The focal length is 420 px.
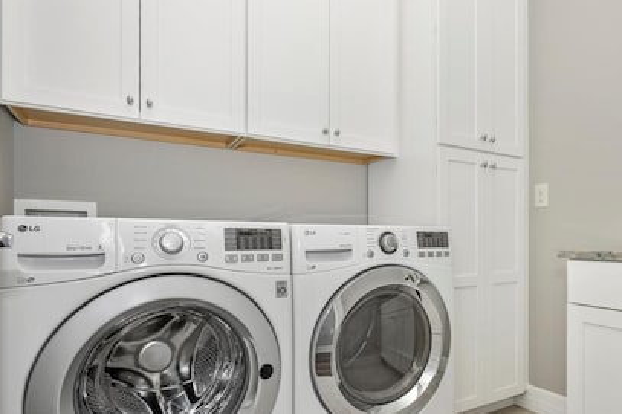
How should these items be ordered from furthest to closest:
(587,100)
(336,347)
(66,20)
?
(587,100) > (66,20) > (336,347)

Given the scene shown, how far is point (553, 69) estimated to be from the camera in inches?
77.3

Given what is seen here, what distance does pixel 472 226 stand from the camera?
5.95ft

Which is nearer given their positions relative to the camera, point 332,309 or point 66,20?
point 332,309

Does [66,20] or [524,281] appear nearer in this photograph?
[66,20]

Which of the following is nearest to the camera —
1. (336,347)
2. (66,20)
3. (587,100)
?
(336,347)

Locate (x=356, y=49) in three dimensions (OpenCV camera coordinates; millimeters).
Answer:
(226, -710, 1973)

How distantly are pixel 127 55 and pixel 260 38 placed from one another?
1.61ft

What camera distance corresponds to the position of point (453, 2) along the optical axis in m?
1.89

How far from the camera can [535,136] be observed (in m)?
2.01

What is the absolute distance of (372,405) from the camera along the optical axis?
1330 mm

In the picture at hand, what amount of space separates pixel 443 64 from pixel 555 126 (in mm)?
655

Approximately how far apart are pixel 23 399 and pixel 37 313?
19 centimetres

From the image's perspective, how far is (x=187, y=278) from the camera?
1108 mm

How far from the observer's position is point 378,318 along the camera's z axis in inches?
55.5

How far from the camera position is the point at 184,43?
5.48 ft

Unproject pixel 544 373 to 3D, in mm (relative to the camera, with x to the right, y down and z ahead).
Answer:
(1165, 831, 1854)

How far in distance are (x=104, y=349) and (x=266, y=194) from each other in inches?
42.6

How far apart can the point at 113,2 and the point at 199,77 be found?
0.33m

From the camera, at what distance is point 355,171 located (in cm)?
225

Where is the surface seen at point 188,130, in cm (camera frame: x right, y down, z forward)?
(-45, -28, 174)

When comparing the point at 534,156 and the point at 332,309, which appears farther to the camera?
the point at 534,156

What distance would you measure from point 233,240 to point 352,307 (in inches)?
16.6
